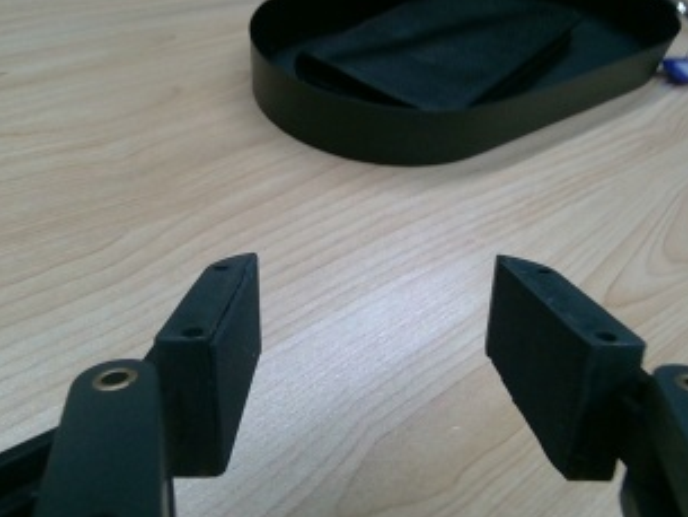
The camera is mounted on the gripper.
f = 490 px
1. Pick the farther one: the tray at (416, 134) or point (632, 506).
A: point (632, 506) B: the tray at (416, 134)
B
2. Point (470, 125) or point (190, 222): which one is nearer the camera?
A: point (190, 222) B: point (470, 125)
A
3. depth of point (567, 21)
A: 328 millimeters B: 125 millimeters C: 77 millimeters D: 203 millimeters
A
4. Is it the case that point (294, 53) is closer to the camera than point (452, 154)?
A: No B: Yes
A
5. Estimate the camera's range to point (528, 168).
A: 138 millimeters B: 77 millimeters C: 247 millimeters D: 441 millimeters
C
